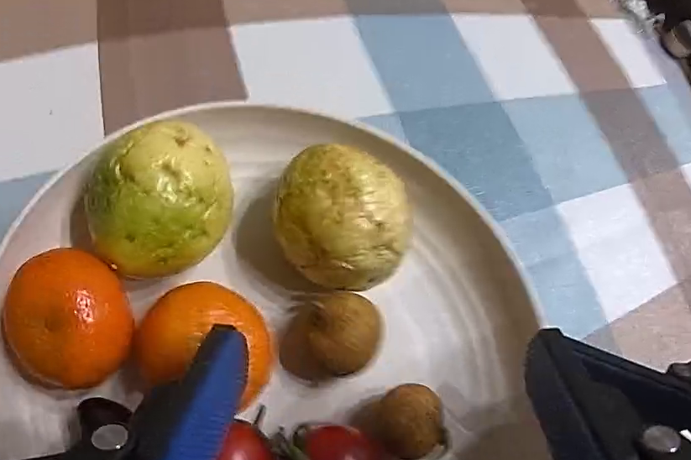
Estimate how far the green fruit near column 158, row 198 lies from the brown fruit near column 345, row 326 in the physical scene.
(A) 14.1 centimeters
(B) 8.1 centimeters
(B) 8.1 centimeters
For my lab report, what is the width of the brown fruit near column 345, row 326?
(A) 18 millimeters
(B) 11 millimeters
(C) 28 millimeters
(C) 28 millimeters
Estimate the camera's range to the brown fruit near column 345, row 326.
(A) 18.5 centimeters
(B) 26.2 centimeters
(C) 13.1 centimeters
(A) 18.5 centimeters
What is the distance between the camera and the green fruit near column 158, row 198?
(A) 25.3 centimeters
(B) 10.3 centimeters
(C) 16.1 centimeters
(C) 16.1 centimeters
